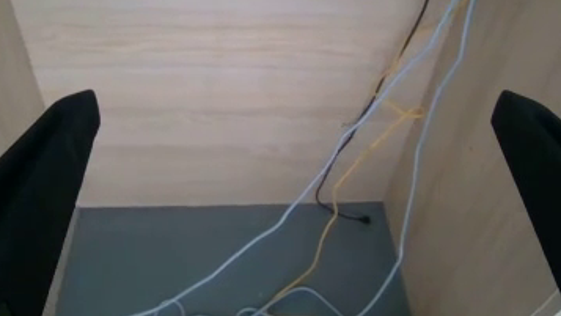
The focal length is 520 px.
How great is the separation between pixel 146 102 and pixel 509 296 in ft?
2.050

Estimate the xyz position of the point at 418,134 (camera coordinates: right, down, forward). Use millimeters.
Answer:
(251, -43, 960)

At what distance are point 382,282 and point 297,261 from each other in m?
0.170

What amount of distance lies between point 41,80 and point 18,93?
0.088 m

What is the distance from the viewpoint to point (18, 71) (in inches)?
29.49

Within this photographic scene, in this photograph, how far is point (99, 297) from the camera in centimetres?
100.3

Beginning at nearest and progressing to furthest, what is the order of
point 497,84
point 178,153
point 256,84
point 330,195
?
point 497,84 → point 256,84 → point 178,153 → point 330,195

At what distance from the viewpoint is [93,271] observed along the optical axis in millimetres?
1030

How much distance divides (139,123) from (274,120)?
243 millimetres

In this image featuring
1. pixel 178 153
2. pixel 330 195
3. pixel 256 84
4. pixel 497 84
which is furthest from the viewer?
pixel 330 195

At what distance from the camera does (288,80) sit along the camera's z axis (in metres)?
0.887

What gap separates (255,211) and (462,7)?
583 millimetres

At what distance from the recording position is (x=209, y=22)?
2.567 ft

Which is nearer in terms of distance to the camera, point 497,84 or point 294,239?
point 497,84

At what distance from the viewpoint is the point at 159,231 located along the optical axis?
108.7 centimetres

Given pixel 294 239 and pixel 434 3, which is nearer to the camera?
pixel 434 3

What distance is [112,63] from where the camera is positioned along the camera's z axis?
2.702 ft

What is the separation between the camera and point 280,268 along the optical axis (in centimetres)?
105.9

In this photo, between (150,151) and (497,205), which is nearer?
(497,205)

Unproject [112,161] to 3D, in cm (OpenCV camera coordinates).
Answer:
(-32.4, 0.6, 100.5)

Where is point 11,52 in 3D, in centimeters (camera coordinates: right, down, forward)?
(-38.3, -15.0, 72.8)

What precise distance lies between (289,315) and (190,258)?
224 mm

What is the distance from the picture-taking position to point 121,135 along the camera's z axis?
0.952m
